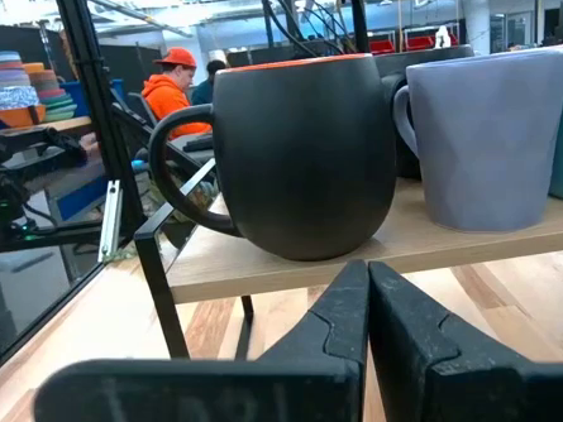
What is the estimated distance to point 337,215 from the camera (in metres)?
0.222

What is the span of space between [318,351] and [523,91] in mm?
204

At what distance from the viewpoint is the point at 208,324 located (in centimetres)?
48.8

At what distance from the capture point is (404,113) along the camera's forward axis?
0.950 ft

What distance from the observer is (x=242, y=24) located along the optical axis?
3340 millimetres

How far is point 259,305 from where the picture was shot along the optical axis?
0.508 metres

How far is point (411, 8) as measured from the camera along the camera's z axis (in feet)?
10.254

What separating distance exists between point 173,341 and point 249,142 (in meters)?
0.125

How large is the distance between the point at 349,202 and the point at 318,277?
5.1cm

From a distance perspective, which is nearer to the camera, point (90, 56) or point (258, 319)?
point (258, 319)

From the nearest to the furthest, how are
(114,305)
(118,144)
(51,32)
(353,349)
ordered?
(353,349)
(114,305)
(118,144)
(51,32)

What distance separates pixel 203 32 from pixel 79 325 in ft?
10.803

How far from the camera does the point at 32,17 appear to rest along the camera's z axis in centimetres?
243.3

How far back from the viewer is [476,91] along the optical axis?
0.208 m

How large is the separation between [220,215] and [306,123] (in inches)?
3.62

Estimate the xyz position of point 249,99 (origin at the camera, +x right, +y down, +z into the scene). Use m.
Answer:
(-0.015, -0.054, 0.201)

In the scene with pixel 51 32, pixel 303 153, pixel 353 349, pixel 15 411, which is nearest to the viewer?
pixel 353 349

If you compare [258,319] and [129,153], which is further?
[129,153]

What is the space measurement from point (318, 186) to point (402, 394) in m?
0.147

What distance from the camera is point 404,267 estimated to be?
23.9 cm

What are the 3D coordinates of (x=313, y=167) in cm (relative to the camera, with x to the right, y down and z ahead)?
(1.6, -2.2, 20.6)

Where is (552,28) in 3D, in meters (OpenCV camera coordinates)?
(2.138, -1.448, 3.030)

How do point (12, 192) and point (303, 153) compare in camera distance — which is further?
point (12, 192)
